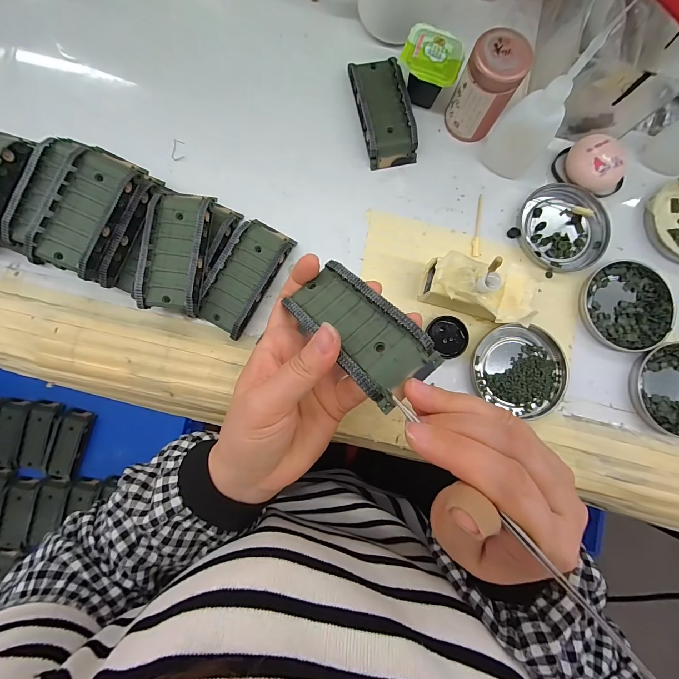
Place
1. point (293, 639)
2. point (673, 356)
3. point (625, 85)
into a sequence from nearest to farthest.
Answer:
point (293, 639) < point (625, 85) < point (673, 356)

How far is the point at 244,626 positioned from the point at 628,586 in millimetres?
1746

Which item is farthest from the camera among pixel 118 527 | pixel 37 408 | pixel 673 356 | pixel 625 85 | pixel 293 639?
pixel 37 408

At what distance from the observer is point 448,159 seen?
0.983ft

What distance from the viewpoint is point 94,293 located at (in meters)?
0.279

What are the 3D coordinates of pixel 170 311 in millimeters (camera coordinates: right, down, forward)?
(-143, -24, 277)

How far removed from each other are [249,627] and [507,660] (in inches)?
5.48

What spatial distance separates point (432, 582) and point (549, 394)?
6.93 inches

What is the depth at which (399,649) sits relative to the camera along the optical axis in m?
0.169

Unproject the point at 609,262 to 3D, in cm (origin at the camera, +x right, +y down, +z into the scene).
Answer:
(23.8, -6.8, 28.8)

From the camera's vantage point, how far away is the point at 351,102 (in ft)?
0.990

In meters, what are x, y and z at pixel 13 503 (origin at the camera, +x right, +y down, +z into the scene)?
(-0.468, 0.235, 0.470)

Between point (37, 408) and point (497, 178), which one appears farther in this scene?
point (37, 408)

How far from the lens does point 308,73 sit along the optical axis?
12.13 inches

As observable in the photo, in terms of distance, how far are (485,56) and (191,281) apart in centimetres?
27.3

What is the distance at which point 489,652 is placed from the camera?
0.583 feet

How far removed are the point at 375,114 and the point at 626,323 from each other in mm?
287

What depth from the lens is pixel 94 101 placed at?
12.06 inches

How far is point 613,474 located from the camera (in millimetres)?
271

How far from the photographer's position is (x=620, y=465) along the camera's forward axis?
0.887 feet

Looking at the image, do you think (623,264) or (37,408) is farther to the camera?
(37,408)

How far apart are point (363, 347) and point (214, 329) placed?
15.3 centimetres
